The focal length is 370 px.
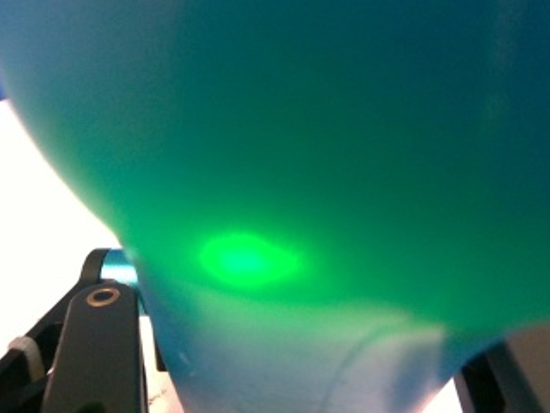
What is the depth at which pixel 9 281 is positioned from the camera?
0.17 metres

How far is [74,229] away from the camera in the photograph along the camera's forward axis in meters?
0.19

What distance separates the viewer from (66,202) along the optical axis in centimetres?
19.7

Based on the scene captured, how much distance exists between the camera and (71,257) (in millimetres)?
176

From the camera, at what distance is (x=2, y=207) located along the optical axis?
19.1cm

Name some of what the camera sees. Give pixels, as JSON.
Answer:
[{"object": "bottle", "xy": [310, 172]}]

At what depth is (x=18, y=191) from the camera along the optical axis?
199mm

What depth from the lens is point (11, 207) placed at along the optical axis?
0.19 m

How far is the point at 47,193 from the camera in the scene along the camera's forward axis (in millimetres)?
200
